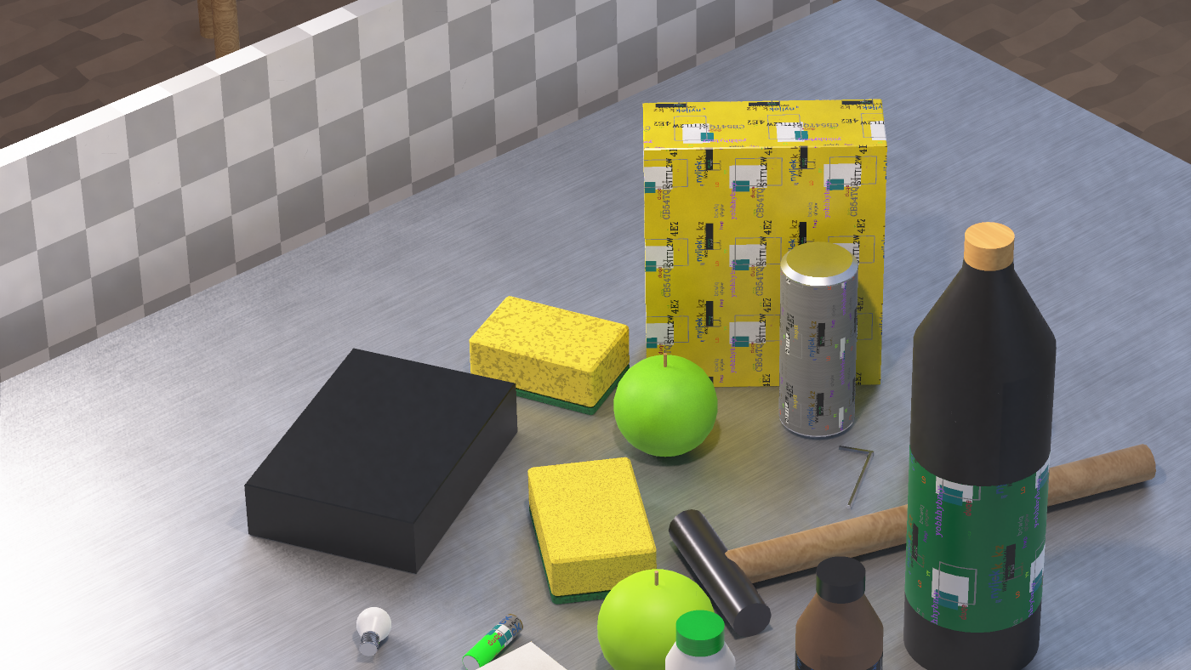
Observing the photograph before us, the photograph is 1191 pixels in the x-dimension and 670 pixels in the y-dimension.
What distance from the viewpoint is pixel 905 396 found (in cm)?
276.7

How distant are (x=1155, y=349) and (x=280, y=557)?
0.655m

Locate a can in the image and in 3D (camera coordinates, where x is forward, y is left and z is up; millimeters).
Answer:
[817, 339], at (2675, -152, -3)

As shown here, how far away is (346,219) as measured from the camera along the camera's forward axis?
3.029 metres

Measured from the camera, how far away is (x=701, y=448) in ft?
8.922

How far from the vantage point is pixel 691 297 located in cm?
273.6

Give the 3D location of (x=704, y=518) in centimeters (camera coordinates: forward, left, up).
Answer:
(261.6, -7.3, -12.3)

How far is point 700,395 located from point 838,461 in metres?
0.109

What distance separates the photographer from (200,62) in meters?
4.721

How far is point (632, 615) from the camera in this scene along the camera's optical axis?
8.091 feet

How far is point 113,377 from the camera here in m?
2.805

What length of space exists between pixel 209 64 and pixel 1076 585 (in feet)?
2.520

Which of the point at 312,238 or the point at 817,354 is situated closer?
the point at 817,354

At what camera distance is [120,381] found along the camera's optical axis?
2.800m

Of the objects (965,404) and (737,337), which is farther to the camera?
(737,337)

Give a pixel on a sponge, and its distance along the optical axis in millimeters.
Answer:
[589,527], 2586 millimeters

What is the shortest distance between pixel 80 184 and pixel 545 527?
1.578 feet

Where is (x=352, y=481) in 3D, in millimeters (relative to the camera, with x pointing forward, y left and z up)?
(2622, 163, -98)

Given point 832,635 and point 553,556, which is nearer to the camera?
point 832,635
